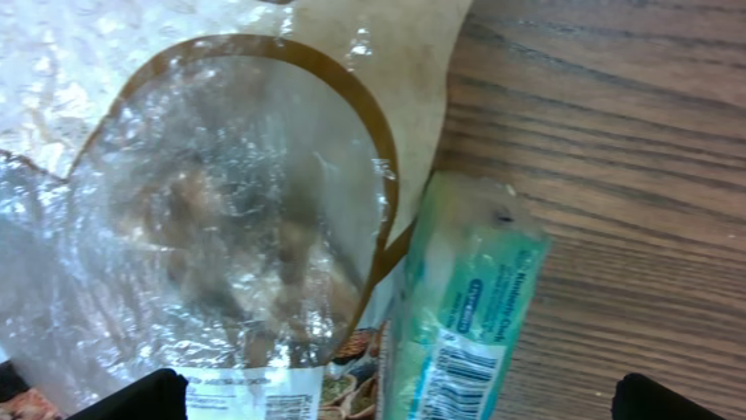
Q1. With 2.1 cm more along my pointing direction, would I still be short of the teal packet?
A) No B) Yes
A1. A) No

Q2. Would the hand remain short of the tan PanTree pouch following a 8 cm forward move along its axis?
A) No B) Yes
A2. A) No

Q3. What translation, sideways and vertical only, points the jaws at the tan PanTree pouch?
A) left: 5 cm, up: 5 cm B) left: 5 cm, down: 5 cm C) right: 5 cm, up: 5 cm D) right: 5 cm, down: 5 cm
A3. A) left: 5 cm, up: 5 cm

Q4. Teleop check: in the wrist view, should I jog up or down to line up with the teal packet, and how far?
A) up: 3 cm B) down: 3 cm
A4. A) up: 3 cm

Q5. The teal packet: left or right of the hand?
A) right B) left
A5. A) right

